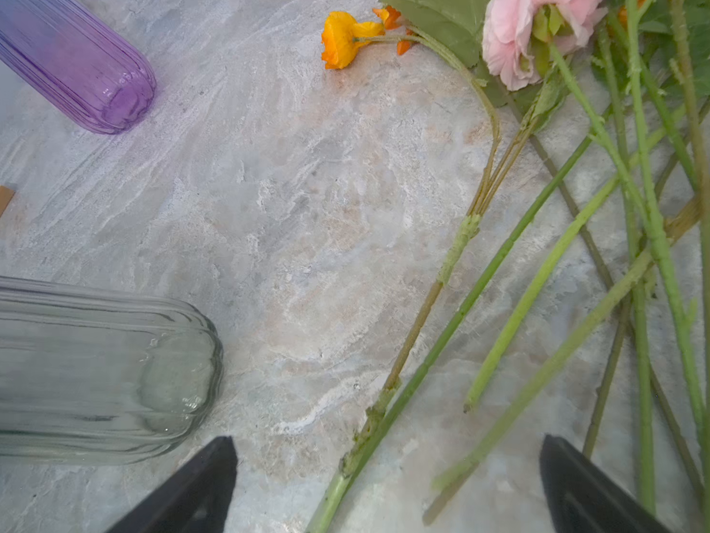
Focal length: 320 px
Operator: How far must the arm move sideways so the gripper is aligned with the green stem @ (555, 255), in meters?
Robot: Something like 0.098 m right.
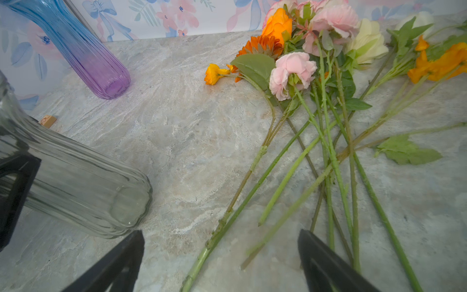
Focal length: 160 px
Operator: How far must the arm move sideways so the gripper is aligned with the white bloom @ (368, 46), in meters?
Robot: Something like 0.265 m right.
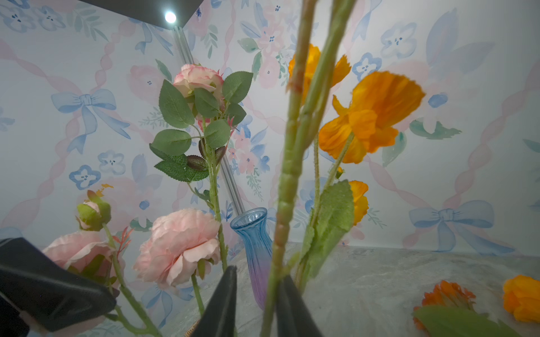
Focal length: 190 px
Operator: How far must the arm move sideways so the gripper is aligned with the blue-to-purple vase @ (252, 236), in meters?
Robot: Something like 0.018 m left.
